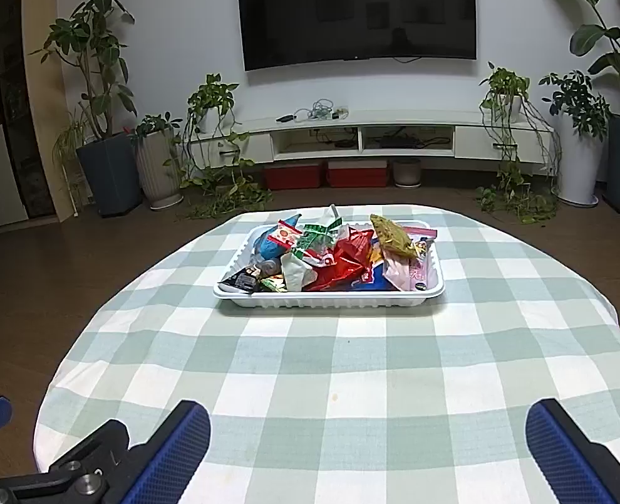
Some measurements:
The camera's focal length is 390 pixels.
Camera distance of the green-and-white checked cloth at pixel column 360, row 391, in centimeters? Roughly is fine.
34cm or so.
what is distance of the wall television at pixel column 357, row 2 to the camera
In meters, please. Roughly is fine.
1.89m from the camera.
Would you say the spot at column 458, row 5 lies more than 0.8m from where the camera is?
Yes.
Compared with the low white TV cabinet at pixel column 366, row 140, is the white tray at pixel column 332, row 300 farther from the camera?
No.
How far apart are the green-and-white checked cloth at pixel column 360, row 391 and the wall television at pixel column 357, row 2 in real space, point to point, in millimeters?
Straight line: 2230mm.
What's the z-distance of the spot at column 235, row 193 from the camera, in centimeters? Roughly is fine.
Close to 221cm.
